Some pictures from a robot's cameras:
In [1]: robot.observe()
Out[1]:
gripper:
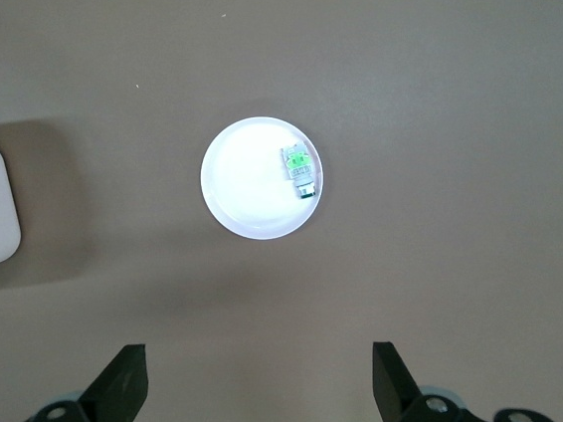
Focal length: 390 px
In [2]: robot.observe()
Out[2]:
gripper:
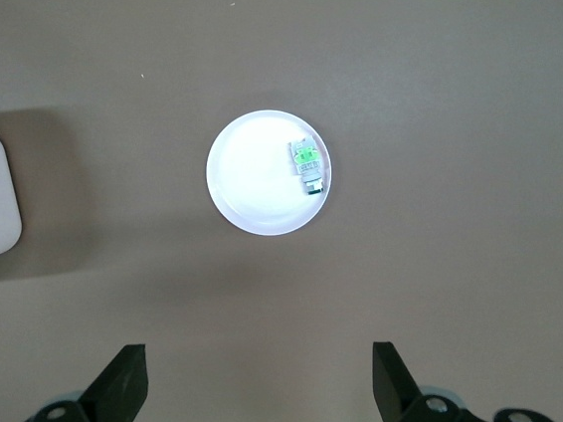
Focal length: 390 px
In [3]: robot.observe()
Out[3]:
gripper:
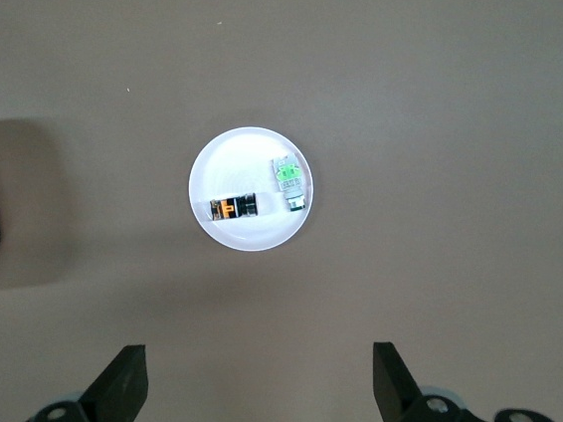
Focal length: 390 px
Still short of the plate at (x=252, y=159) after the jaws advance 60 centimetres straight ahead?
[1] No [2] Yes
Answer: 1
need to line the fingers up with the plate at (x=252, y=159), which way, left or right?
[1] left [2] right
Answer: 1
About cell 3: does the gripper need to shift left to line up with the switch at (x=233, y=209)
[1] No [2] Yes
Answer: 2
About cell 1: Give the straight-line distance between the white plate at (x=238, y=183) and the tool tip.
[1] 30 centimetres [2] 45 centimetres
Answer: 2
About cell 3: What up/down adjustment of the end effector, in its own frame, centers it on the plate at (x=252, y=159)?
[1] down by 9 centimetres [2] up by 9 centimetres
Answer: 2
